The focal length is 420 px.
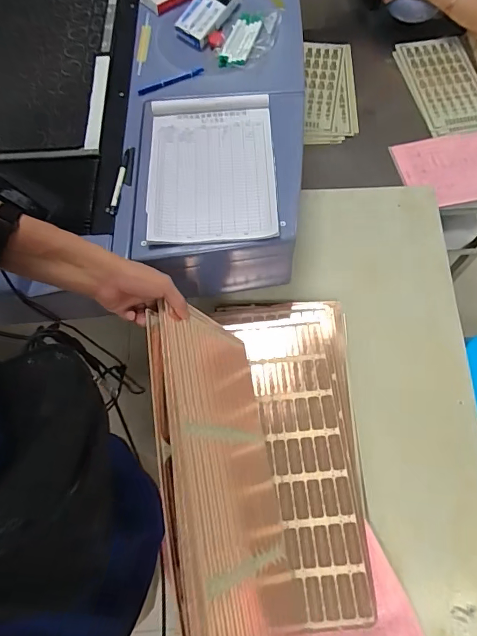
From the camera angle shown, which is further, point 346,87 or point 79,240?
point 346,87

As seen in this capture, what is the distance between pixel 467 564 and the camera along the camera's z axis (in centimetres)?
68.5

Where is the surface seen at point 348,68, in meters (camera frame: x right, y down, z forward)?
(0.329, -0.747, 1.262)

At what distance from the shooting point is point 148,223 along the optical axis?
0.697m

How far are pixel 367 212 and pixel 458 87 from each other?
23.28 inches

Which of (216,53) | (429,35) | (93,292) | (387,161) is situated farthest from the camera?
(429,35)

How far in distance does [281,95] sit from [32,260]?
598 mm

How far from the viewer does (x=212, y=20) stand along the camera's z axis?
35.09 inches

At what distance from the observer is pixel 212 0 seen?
89.3 cm

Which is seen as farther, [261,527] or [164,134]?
[164,134]

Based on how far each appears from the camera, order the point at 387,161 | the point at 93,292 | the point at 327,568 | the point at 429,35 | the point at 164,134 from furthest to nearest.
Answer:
the point at 429,35 > the point at 387,161 > the point at 164,134 > the point at 327,568 > the point at 93,292

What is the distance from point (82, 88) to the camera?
0.825m

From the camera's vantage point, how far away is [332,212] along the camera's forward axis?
3.212 feet

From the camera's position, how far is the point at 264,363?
79.5 cm

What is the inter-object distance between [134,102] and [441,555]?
97.9cm

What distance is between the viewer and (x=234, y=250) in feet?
2.312

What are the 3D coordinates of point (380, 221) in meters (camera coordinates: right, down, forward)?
(0.317, -0.217, 0.943)

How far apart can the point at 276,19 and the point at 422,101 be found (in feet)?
1.763

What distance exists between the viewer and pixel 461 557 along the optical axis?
0.693m

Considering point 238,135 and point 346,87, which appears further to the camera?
point 346,87

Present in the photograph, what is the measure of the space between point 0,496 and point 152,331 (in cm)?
24.8

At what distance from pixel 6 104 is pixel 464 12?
48.55 inches

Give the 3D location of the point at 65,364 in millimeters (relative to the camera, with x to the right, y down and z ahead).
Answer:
(-183, 49, 446)
